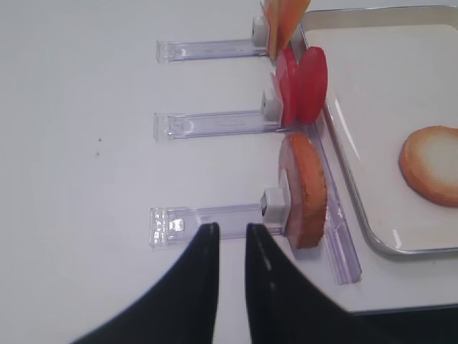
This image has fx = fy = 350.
With respect to the gripper tips, the lateral displacement of the upright bun located at x=303, y=189 is five centimetres to the right.
The lateral offset of the placed bun located at x=434, y=164 from the gripper fingertips is twenty centimetres to the right.
Seen from the camera, the placed bun located at x=434, y=164 lies at a depth of thirty-four centimetres.
